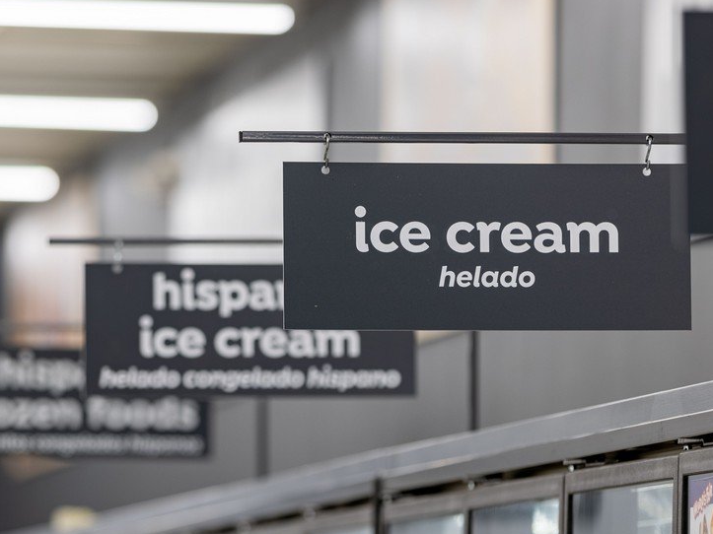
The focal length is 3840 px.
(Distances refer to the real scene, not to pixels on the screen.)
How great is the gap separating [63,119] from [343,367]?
33.9 feet

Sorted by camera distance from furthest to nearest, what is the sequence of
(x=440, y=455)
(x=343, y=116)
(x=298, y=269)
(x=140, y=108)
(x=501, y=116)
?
(x=140, y=108), (x=343, y=116), (x=501, y=116), (x=440, y=455), (x=298, y=269)

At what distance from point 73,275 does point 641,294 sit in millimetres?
19702

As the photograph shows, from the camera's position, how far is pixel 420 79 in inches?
754

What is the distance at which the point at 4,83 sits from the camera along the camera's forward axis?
2433cm

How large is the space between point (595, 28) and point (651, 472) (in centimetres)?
519

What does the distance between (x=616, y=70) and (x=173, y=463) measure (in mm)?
10926

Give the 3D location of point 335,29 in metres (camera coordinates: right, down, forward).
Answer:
(-0.11, -1.32, 21.29)

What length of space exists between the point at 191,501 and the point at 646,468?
360 inches

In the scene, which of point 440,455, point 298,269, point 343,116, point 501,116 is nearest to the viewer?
point 298,269

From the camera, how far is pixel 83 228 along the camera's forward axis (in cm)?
2961

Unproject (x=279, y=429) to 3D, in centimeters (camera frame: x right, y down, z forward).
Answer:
(-46, 97, 2303)

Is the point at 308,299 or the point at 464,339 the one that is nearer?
the point at 308,299

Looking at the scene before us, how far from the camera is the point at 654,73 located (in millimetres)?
15164

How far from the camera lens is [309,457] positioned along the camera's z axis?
22.2m

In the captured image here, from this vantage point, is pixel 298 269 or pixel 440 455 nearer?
pixel 298 269

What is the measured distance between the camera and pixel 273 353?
15.0 meters

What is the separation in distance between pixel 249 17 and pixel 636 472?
9814 millimetres

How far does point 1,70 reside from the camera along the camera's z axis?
78.3ft

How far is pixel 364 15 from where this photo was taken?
2065cm

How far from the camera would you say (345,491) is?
52.0ft

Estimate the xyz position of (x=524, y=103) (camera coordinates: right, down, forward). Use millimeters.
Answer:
(748, -728, 17159)

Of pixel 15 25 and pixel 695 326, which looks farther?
pixel 15 25
